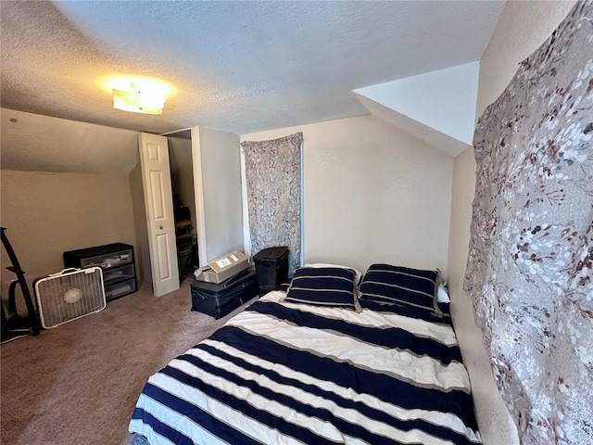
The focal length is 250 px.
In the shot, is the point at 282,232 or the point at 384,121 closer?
the point at 384,121

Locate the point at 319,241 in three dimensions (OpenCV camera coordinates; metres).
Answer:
(0.27, 0.23, 3.03)

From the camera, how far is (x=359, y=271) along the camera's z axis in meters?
2.75

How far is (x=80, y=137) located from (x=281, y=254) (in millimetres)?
2594

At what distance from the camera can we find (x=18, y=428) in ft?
4.93

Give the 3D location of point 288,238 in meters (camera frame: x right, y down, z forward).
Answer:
(-0.10, 0.21, 3.19)

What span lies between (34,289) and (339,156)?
3.37 meters

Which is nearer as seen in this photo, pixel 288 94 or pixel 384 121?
pixel 288 94

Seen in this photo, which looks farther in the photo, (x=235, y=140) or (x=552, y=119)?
(x=235, y=140)

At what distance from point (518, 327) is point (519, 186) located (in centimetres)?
34

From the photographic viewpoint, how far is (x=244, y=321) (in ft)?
6.31

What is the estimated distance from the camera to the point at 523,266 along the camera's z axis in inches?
22.4

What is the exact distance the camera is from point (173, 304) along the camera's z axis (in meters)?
3.07

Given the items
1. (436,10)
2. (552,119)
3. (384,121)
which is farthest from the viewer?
(384,121)

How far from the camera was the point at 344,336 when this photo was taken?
1.75 metres

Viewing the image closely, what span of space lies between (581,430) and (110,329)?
129 inches

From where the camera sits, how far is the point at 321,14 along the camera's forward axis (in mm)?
1064

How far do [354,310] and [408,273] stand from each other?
1.93ft

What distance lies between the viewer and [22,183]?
2760 millimetres

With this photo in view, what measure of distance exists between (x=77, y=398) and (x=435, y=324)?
8.41 ft

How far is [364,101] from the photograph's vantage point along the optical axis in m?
1.98

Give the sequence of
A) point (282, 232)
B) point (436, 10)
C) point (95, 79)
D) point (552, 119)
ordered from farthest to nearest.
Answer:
point (282, 232) > point (95, 79) > point (436, 10) > point (552, 119)

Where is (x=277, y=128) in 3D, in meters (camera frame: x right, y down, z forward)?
(-0.24, -1.17, 3.12)
